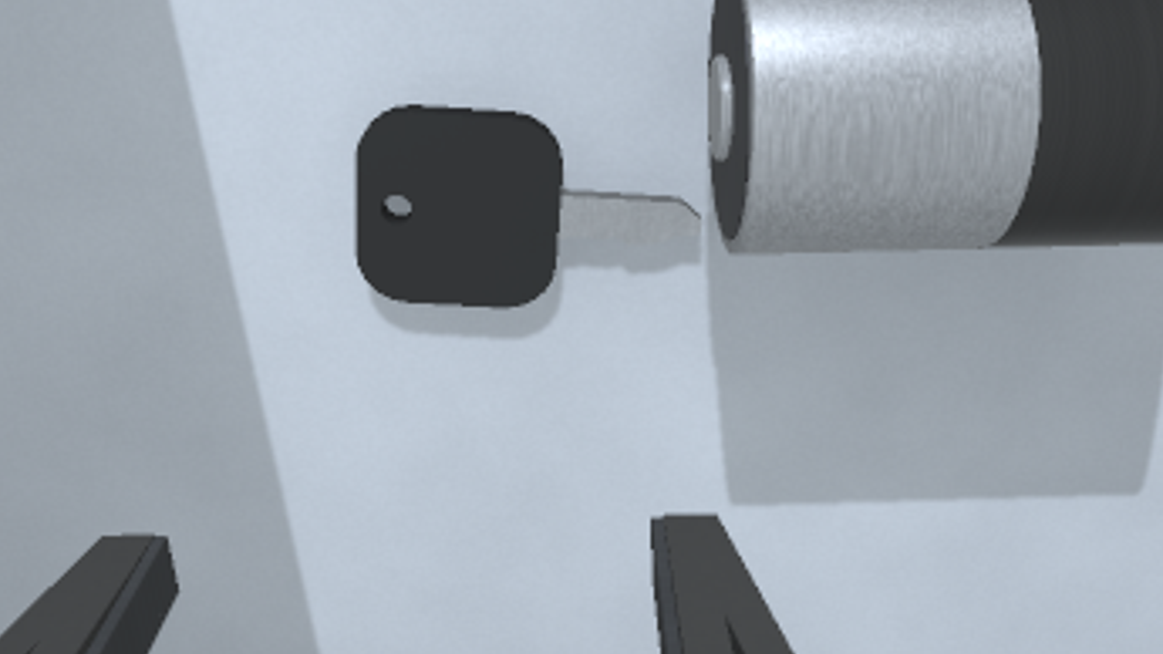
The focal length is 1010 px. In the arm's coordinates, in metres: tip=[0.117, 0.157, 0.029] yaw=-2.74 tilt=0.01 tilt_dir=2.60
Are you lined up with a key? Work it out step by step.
Key: at (483, 207)
Where the gripper would land: (466, 292)
Error right in the image ≈ 0.003 m
Error up in the image ≈ 0.012 m
Image right, in the arm's axes = (cos(yaw), sin(yaw)) = (cos(-2.74), sin(-2.74)) = (-0.920, -0.391)
Image up, in the arm's axes = (-sin(yaw), cos(yaw)) = (0.391, -0.920)
Move = error right · image right + error up · image up = 0.003 · (-0.920, -0.391) + 0.012 · (0.391, -0.920) = (0.002, -0.012) m
Goal = tip + move = (0.117, 0.157) + (0.002, -0.012) = (0.119, 0.145) m
Distance to move = √(0.002² + (-0.012)²) = 0.012 m
Lined up (within 0.02 m)? 0.012 < 0.02, so yes
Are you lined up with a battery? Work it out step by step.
Battery: at (1033, 96)
Where the gripper would land: (466, 292)
Error right in the image ≈ 0.059 m
Error up in the image ≈ 0.032 m
Image right, in the arm's axes = (cos(yaw), sin(yaw)) = (cos(-2.74), sin(-2.74)) = (-0.920, -0.391)
Image up, in the arm's axes = (-sin(yaw), cos(yaw)) = (0.391, -0.920)
Move = error right · image right + error up · image up = 0.059 · (-0.920, -0.391) + 0.032 · (0.391, -0.920) = (-0.042, -0.053) m
Goal = tip + move = (0.117, 0.157) + (-0.042, -0.053) = (0.075, 0.104) m
Distance to move = √((-0.042)² + (-0.053)²) = 0.068 m
Lined up (within 0.02 m)? 0.068 ≥ 0.02, so no
